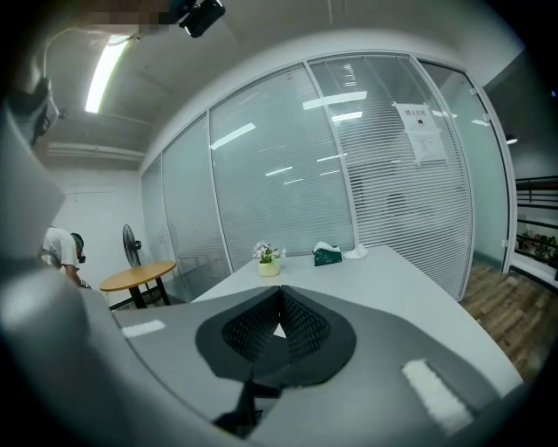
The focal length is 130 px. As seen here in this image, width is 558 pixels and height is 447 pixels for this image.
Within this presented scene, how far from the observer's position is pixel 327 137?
0.78 meters

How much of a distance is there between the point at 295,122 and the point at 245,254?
1123mm

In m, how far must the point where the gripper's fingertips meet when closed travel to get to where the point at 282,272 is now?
0.64

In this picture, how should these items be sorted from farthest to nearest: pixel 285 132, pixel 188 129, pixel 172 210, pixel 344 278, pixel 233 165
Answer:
pixel 172 210, pixel 188 129, pixel 233 165, pixel 285 132, pixel 344 278

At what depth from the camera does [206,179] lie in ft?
3.80

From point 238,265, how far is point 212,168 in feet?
3.10

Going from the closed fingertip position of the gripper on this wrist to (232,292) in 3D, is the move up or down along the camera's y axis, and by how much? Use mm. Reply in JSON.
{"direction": "down", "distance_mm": 290}

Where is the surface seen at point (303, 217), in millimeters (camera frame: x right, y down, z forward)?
(156, -18, 900)

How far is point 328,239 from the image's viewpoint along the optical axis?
86.0 cm

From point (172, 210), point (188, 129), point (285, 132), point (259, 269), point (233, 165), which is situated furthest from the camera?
point (172, 210)

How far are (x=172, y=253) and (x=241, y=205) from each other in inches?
57.35

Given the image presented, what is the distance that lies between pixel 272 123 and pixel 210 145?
26.14 inches

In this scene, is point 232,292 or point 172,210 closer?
point 232,292

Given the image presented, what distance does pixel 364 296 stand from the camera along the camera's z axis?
0.35 meters

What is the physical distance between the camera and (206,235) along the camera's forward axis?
123.0 centimetres

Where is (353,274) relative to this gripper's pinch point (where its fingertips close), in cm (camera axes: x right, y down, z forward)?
(31.9, 18.1, 39.9)

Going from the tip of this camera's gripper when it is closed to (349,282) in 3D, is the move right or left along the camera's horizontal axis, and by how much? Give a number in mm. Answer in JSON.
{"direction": "right", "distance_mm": 275}

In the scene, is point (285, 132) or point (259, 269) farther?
point (285, 132)

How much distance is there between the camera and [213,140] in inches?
42.97

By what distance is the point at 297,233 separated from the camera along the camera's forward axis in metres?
0.93

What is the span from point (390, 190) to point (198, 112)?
203.6 cm

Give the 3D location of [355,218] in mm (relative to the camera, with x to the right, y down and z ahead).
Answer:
(471, -11, 775)

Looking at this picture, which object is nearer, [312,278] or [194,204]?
[312,278]

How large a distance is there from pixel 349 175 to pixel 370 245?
0.48 metres

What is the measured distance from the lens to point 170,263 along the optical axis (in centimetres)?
129.9

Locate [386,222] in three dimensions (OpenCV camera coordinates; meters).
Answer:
(0.677, 0.012, 0.715)

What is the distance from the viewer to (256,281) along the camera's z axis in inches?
25.34
